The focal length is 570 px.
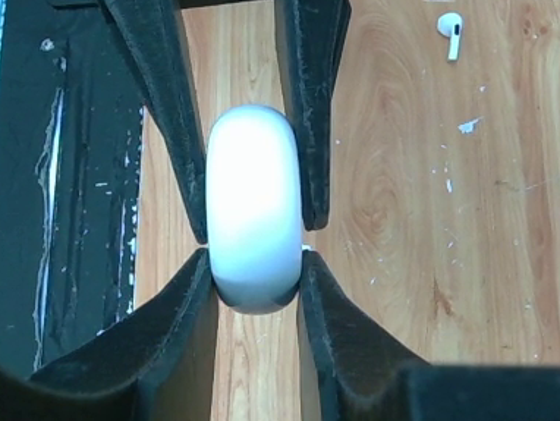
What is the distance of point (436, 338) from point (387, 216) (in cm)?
8.2

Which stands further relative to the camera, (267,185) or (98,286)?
(98,286)

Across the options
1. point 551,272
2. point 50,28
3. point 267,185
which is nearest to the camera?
point 267,185

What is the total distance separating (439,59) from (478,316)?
17.2 cm

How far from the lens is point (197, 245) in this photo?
0.388m

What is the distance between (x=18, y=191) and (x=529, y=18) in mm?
379

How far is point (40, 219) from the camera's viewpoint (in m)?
0.406

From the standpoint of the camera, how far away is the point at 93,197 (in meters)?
0.405

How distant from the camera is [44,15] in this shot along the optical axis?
0.433 metres

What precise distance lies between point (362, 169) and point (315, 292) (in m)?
0.274

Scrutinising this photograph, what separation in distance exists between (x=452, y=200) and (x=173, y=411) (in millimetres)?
317

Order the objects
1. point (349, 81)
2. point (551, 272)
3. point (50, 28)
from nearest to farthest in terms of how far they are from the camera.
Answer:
point (551, 272) < point (349, 81) < point (50, 28)

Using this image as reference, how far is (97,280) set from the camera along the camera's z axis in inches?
15.51

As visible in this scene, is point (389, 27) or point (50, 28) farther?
point (50, 28)

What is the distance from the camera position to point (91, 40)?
1.392ft

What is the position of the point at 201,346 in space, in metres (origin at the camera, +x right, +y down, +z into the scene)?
(-0.015, 0.025, 0.108)

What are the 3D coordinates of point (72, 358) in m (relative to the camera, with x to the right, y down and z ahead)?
(-0.029, 0.021, 0.081)

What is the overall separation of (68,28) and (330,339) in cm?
40.9

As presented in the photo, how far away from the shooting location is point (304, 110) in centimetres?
13.1

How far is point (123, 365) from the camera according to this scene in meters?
0.078

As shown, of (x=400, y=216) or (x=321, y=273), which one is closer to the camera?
(x=321, y=273)

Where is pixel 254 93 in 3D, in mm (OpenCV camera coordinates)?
(-18, -83, 401)

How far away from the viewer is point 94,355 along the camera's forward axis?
8.2cm
